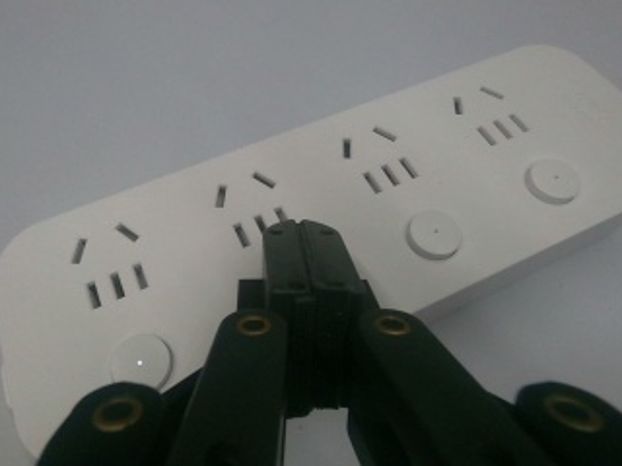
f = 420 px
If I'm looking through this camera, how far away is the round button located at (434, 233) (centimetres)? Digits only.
11.6
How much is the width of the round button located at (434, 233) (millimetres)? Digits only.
15
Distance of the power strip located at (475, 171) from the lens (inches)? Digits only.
5.0
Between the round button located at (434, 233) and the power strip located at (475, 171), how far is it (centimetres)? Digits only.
2.8
